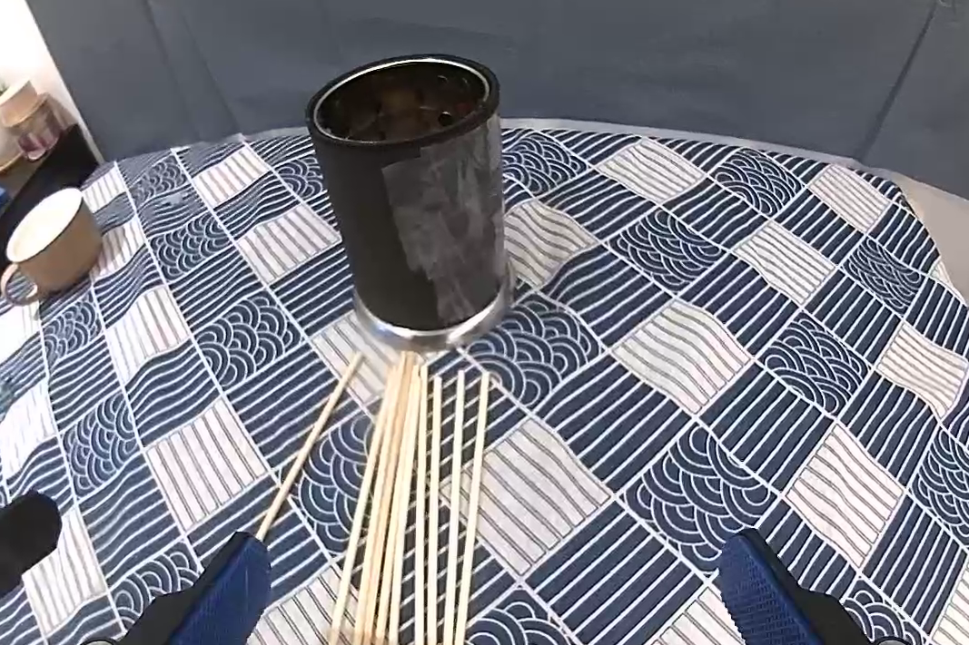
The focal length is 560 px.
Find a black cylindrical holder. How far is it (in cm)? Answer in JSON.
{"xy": [410, 118], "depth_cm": 32.7}
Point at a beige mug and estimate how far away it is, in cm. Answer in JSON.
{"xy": [53, 245], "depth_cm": 38.9}
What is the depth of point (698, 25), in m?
0.397
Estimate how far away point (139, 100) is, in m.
0.501
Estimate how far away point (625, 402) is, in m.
0.348
